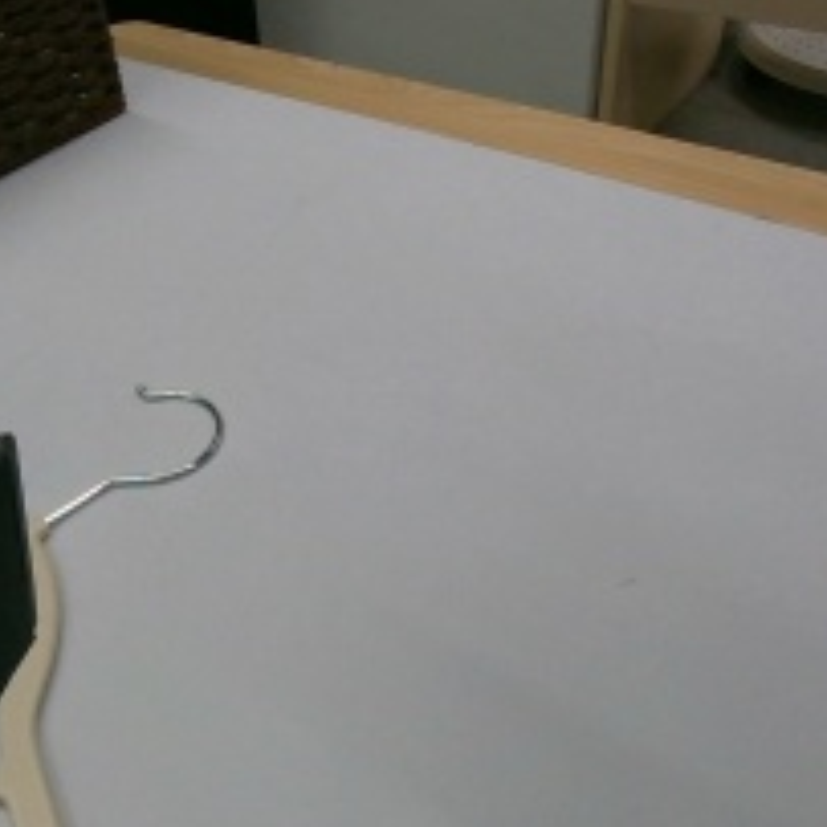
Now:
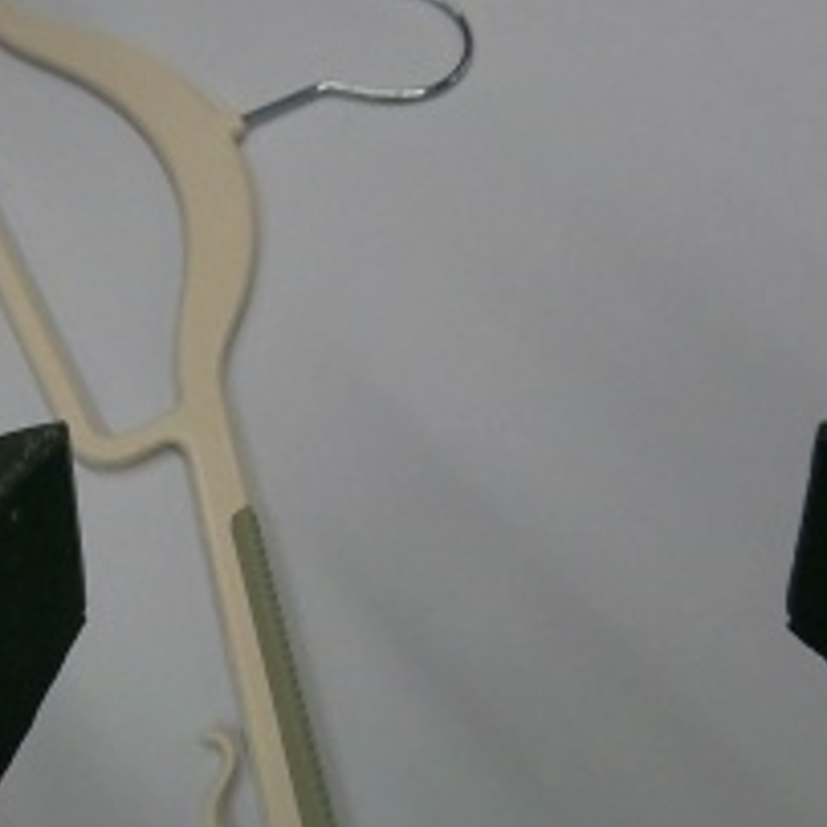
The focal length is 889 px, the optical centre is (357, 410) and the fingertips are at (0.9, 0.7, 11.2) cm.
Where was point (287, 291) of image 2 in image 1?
[88, 648]
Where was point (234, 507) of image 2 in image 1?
out of view
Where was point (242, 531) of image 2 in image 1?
out of view
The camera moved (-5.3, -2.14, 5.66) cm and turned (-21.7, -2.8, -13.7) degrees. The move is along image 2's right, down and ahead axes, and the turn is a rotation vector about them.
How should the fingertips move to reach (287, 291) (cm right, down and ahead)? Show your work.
Match in image 1: (88, 648)
Lens distortion: small
Corrected for the turn = (88, 648) rotated by (21.7, 2.8, 13.7) degrees = (131, 244)
Parallax in x = 131 − 287 = -156 px
Pixels from centre = 131 − 357 = -226 px
Depth = (focal length × move right − pixels from centre × move ahead) ÷ parallax = (889 × (-5.3) − (-226) × 5.66) ÷ (-156) = (-4711.7 − (-1279.16)) ÷ (-156) = -3432.54 ÷ (-156) = 22.0 cm
Right of the camera = (x − centre x) × depth ÷ focal length = (287 − 357) × 22.0 ÷ 889 = -1.7 cm
Down from the camera = (y − centre y) × depth ÷ focal length = (291 − 410) × 22.0 ÷ 889 = -2.9 cm
Offset = (right, down, depth) − fingertips = (-1.7, -2.9, 22.0) − (0.9, 0.7, 11.2) = (-2.6, -3.6, 10.8) cm
Would the fingertips close on that exact spot? no
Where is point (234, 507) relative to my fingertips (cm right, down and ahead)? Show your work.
Match in image 1: out of view, so can't triangulate
Depth by eye ≈ 19.0 cm
Right of the camera = (x − centre x) × depth ÷ focal length = (234 − 357) × 19.0 ÷ 889 = -2.6 cm
Down from the camera = (y − centre y) × depth ÷ focal length = (507 − 410) × 19.0 ÷ 889 = 2.1 cm
Offset = (right, down, depth) − fingertips = (-2.6, 2.1, 19.0) − (0.9, 0.7, 11.2) = (-3.5, 1.4, 7.8) cm
Would the fingertips close on that exact spot? no
